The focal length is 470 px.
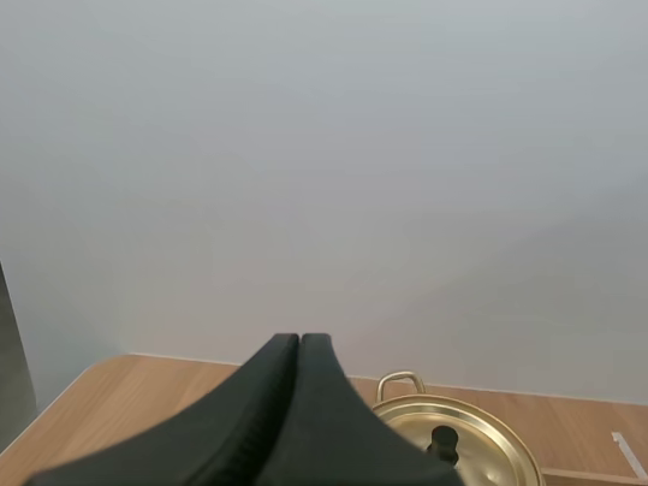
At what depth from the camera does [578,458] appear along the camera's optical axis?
501 millimetres

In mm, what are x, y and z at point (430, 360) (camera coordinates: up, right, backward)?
(-153, 139, -603)

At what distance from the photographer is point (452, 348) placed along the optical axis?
592 mm

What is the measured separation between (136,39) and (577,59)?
453 millimetres

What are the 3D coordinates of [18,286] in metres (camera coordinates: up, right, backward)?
(-0.058, -0.402, -0.637)

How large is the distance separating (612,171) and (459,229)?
0.570ft

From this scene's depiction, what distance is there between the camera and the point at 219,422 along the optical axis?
2.79 inches

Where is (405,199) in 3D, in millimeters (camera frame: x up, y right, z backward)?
(50, 93, -525)

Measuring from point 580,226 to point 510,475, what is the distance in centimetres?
28.1

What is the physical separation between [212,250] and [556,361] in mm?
456

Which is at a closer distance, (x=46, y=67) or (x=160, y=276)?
(x=46, y=67)

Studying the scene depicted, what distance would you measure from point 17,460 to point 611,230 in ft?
2.210

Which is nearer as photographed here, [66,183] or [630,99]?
[630,99]

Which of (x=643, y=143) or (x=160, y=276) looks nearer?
(x=643, y=143)

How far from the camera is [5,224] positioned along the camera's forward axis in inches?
23.71

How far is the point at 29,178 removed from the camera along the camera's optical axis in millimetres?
573

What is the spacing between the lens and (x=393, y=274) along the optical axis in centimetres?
56.3

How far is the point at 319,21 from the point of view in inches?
18.36

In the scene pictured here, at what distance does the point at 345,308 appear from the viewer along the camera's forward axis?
1.934ft

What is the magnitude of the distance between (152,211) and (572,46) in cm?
49.5

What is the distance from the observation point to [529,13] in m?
0.439
